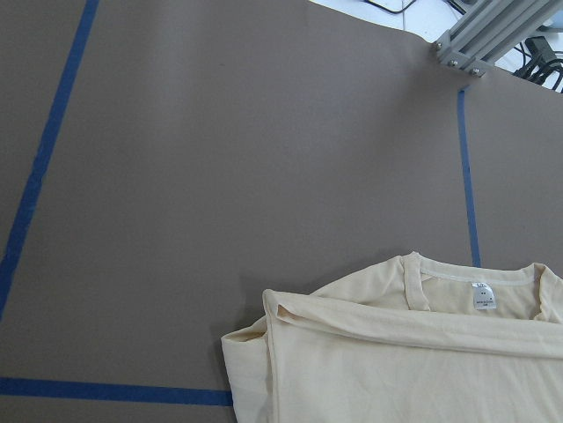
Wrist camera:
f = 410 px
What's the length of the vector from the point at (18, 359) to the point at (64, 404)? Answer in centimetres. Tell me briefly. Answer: It's about 4.0 cm.
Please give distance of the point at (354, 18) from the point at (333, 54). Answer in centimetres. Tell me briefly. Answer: 6.5 cm or so.
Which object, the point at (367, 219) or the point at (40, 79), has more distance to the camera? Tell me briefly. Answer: The point at (367, 219).
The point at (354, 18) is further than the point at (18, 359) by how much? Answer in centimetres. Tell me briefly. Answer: It's 21.1 cm farther away.
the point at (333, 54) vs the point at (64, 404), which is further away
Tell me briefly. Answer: I think the point at (333, 54).
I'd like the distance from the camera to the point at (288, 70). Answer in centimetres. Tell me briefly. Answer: Its depth is about 41.0 cm.
